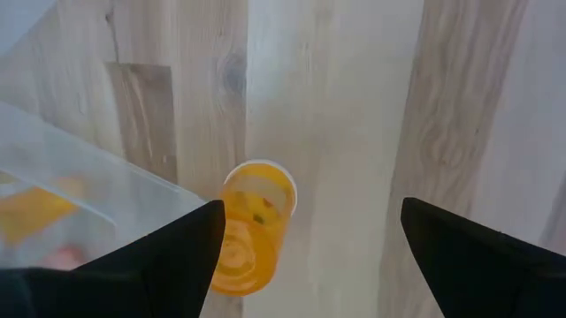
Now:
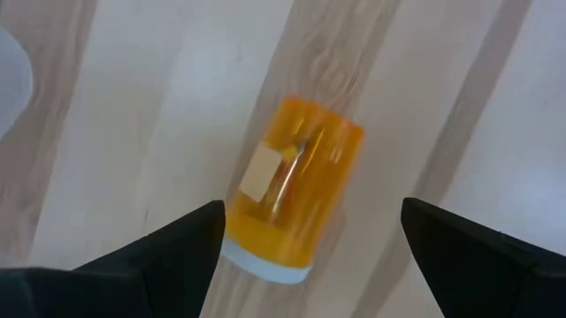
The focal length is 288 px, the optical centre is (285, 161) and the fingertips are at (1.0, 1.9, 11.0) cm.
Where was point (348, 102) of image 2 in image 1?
[471, 170]
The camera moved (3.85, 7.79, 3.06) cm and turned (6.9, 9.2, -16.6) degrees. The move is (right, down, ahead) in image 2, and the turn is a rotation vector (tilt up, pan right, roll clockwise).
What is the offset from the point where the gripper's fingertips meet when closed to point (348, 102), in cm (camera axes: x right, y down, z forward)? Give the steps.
Same point in image 1: (471, 170)
Lens distortion: small
Corrected for the turn = (471, 170) rotated by (-6.9, -9.2, 16.6) degrees = (401, 246)
Shift in y = 246 - 102 = 144 px
Pixels from centre = 246 - 161 = 85 px
Depth = (focal length · move down - pixels from centre · move ahead) / shift = (288 · 7.79 - 85 · 3.06) / 144 = (2243.52 - 260.1) / 144 = 1983.42 / 144 = 13.8 cm
Right of the camera = (x - centre x) · depth / focal length = (348 - 285) · 13.8 / 288 = 3.0 cm
Down from the camera = (y - centre y) · depth / focal length = (102 - 161) · 13.8 / 288 = -2.8 cm
From the fingertips = (right, down, depth) - fingertips = (3.0, -2.8, 13.8) - (1.0, 1.9, 11.0) = (2.0, -4.7, 2.8) cm
Between the fingers? no
